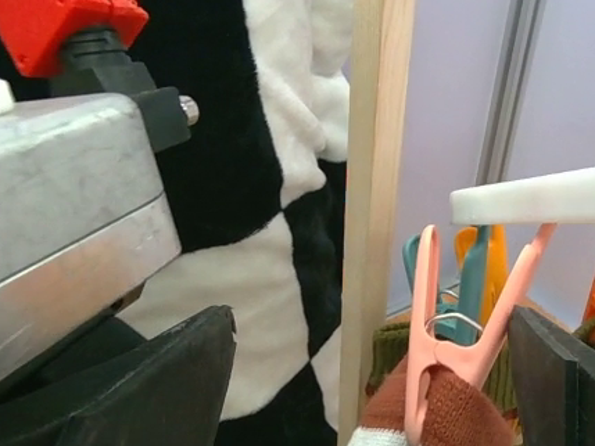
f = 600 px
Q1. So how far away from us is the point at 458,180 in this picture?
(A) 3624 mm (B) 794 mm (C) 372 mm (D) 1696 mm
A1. B

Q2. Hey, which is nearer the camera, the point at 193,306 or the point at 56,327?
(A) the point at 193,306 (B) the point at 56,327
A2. B

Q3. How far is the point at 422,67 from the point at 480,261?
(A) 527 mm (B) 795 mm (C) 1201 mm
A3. A

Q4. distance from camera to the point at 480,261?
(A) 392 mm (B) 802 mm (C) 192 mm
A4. C

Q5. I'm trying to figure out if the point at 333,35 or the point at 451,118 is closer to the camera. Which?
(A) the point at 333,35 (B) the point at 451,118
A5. A

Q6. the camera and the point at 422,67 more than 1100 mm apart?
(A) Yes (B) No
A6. B

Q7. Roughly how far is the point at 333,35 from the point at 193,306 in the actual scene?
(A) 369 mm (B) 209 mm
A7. B

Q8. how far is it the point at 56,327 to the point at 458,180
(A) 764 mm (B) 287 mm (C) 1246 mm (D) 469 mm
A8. A

